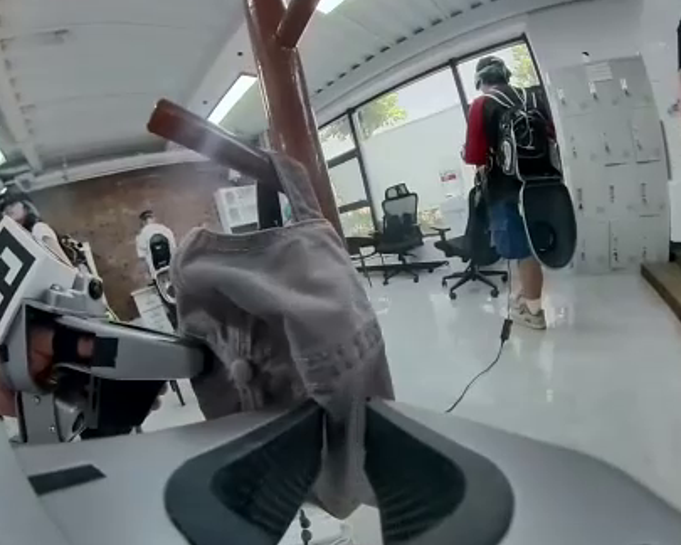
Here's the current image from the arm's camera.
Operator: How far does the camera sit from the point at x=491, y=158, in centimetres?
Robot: around 120.7 cm
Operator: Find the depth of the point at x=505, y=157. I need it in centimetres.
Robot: around 109.9 cm
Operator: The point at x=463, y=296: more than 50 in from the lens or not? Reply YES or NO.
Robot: YES
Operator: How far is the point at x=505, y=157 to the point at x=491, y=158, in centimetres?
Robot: around 11.4 cm
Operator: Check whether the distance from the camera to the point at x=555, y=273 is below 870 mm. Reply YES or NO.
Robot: NO
